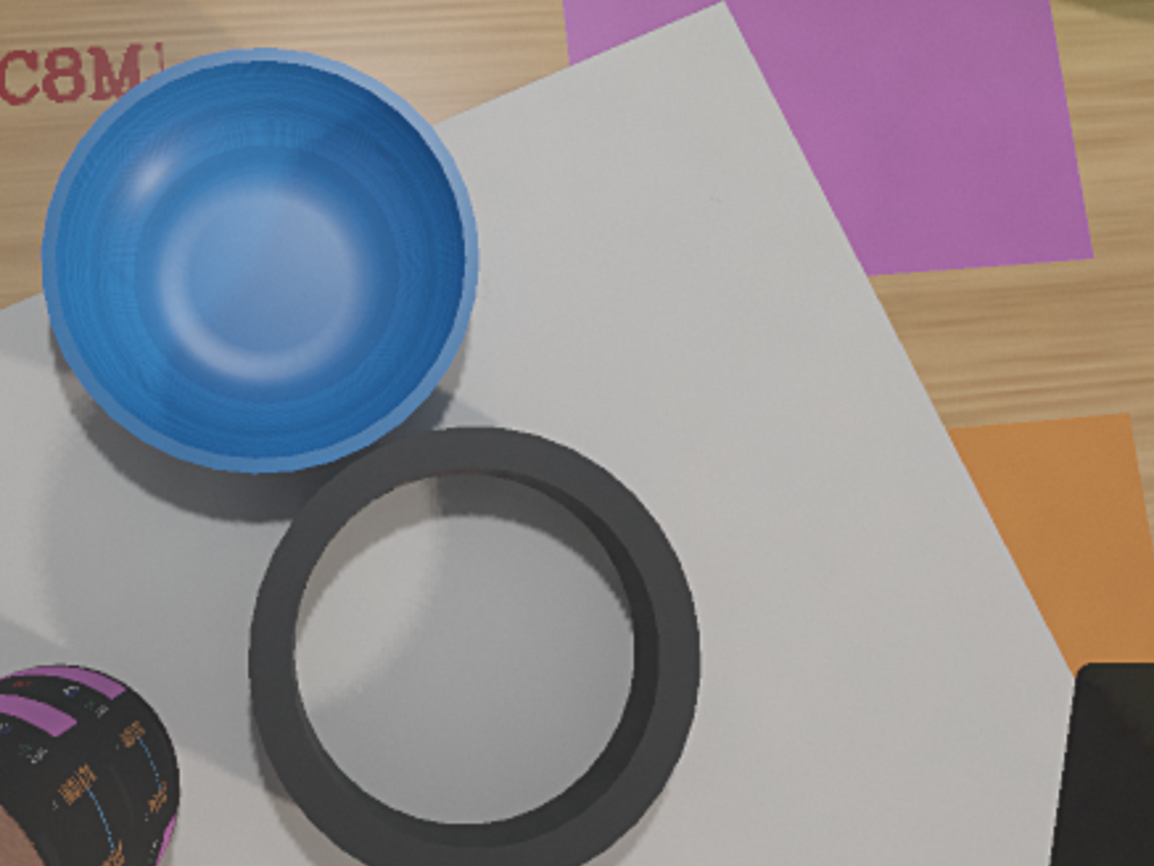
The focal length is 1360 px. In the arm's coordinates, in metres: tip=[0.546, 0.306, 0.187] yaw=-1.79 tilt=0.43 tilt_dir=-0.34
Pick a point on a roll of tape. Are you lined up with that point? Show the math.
Roll of tape: pixel (592, 793)
Where the gripper would land: (362, 628)
Gap right in the image ≈ 0.048 m
Gap up in the image ≈ -0.032 m
Image right, in the arm's axes = (cos(yaw), sin(yaw)) = (cos(-1.79), sin(-1.79)) = (-0.217, -0.976)
Image up, in the arm's axes = (-sin(yaw), cos(yaw)) = (0.976, -0.217)
Move = gap right × image right + gap up × image up = 0.048 × (-0.217, -0.976) + (-0.032) × (0.976, -0.217) = (-0.042, -0.040) m
New position = tip + move = (0.546, 0.306) + (-0.042, -0.040) = (0.504, 0.266) m
Distance to move = √((-0.042)² + (-0.040)²) = 0.058 m
Lined up (within 0.02 m)? 0.058 ≥ 0.02, so no
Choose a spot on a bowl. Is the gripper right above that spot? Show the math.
Bowl: pixel (260, 260)
Where the gripper would land: (362, 628)
Gap right in the image ≈ -0.024 m
Gap up in the image ≈ 0.083 m
Image right, in the arm's axes = (cos(yaw), sin(yaw)) = (cos(-1.79), sin(-1.79)) = (-0.217, -0.976)
Image up, in the arm's axes = (-sin(yaw), cos(yaw)) = (0.976, -0.217)
Move = gap right × image right + gap up × image up = -0.024 × (-0.217, -0.976) + 0.083 × (0.976, -0.217) = (0.086, 0.005) m
New position = tip + move = (0.546, 0.306) + (0.086, 0.005) = (0.632, 0.311) m
Distance to move = √(0.086² + 0.005²) = 0.086 m
Lined up (within 0.02 m)? 0.086 ≥ 0.02, so no
